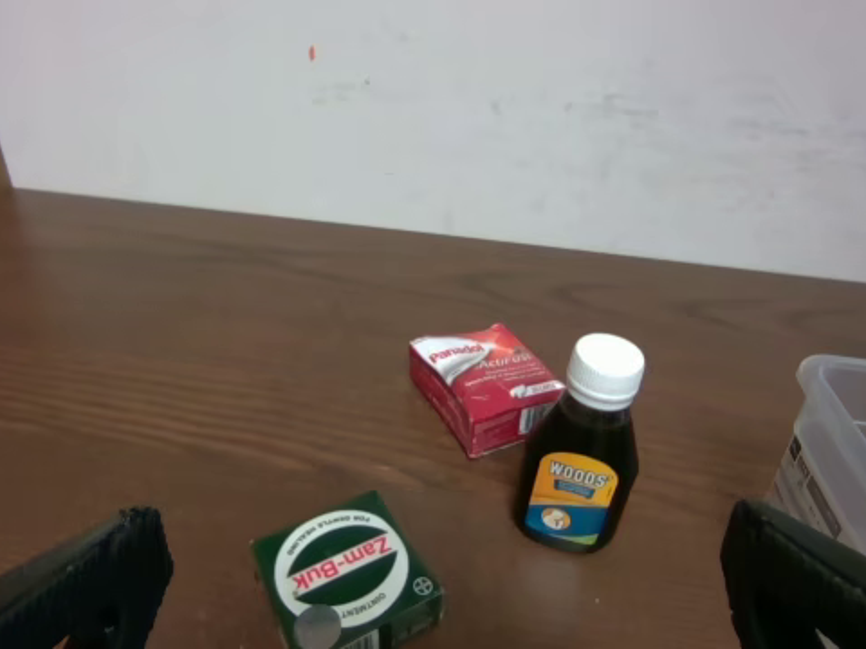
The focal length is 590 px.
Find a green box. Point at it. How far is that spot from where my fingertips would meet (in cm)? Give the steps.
Where the fingertips would meet: pixel (426, 533), depth ≈ 9.5 cm
Green box: pixel (349, 583), depth ≈ 24.0 cm
Forward = object depth - fingertip depth = 24.0 - 9.5 = 14.5 cm
Right of the fingertips ≈ -3.3 cm
Down from the fingertips ≈ 7.2 cm
Straight-line distance = sqrt(forward^2 + right^2 + down^2) = sqrt(14.5^2 + (-3.3)^2 + 7.2^2) = 16.5 cm
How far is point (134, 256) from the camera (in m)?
0.534
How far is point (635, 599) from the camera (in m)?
0.271
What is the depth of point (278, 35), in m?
0.533
